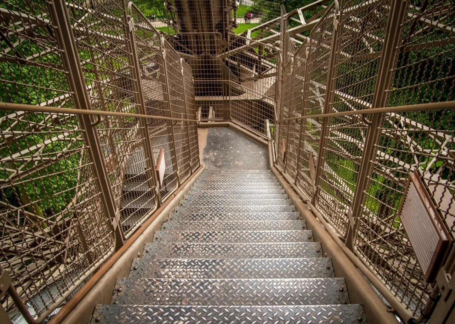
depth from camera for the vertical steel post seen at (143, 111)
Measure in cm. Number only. 296
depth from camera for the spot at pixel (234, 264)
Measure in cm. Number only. 245
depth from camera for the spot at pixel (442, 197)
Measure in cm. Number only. 158
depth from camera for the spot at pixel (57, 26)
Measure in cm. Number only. 189
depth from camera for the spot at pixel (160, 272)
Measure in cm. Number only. 241
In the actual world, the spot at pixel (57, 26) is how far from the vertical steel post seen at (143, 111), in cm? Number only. 116
